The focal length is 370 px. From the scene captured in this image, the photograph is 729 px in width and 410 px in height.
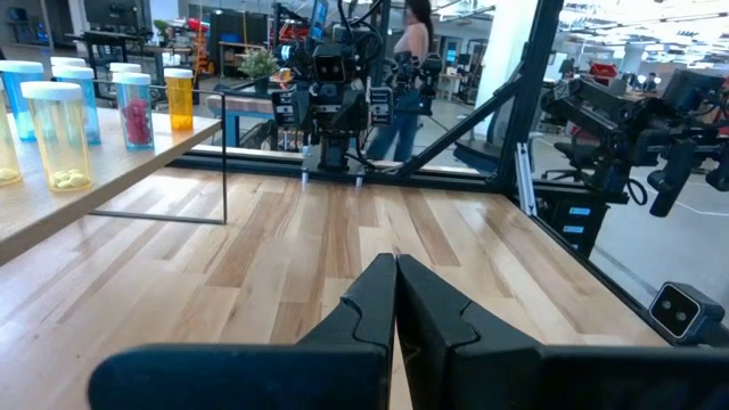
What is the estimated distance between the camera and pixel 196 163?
28.97 inches

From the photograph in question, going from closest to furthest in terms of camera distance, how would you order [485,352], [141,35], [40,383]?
[485,352] → [40,383] → [141,35]

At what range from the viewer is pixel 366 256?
0.48 m

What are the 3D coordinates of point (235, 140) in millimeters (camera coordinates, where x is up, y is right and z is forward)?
(321, -629, 1759)

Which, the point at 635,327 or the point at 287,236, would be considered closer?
the point at 635,327

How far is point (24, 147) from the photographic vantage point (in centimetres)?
29.3

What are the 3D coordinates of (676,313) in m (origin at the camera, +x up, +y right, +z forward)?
(-0.109, 0.318, 0.375)

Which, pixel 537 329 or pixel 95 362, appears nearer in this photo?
pixel 95 362

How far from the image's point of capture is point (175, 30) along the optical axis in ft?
14.41

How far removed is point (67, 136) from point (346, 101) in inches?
17.14

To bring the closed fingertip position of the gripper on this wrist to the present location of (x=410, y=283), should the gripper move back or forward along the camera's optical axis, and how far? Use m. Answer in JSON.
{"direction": "back", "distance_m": 0.024}

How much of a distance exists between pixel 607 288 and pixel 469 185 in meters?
0.35

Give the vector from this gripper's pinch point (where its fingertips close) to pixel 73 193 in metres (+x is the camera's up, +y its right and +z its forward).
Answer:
(0.028, -0.191, 0.116)

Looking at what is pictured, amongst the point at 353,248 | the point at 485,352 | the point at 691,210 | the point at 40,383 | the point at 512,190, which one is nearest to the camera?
the point at 485,352

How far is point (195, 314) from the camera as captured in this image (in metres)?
0.35

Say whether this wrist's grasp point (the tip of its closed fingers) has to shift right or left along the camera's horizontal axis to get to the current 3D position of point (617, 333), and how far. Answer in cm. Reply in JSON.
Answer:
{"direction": "right", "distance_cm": 25.8}

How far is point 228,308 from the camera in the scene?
1.192ft

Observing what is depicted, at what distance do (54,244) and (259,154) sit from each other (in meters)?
0.44

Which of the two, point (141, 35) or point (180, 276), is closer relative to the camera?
point (180, 276)

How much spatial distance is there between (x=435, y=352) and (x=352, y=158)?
72.6 cm

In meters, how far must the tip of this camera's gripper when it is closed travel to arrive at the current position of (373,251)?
0.39

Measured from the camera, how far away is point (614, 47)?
3.30 metres

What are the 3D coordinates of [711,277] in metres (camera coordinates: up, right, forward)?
(-0.450, 2.234, 2.367)

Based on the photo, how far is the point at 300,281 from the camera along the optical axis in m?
0.42

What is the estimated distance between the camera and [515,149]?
0.74 m

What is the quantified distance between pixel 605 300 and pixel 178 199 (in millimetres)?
622

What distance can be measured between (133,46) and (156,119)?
16.164ft
